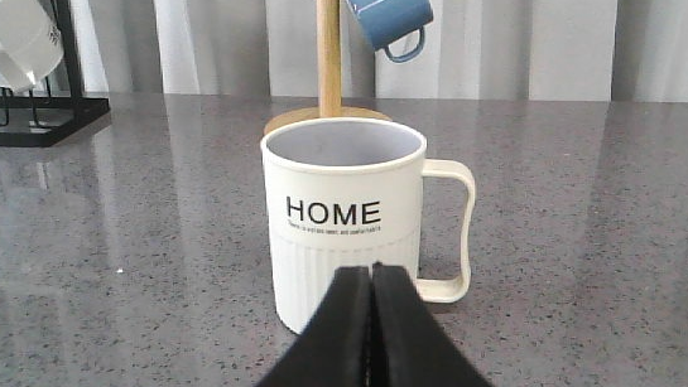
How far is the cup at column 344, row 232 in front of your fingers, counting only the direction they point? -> 158 mm.
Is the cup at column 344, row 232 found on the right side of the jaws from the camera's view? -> No.
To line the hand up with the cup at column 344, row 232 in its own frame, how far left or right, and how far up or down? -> 15 mm left and 60 mm down.
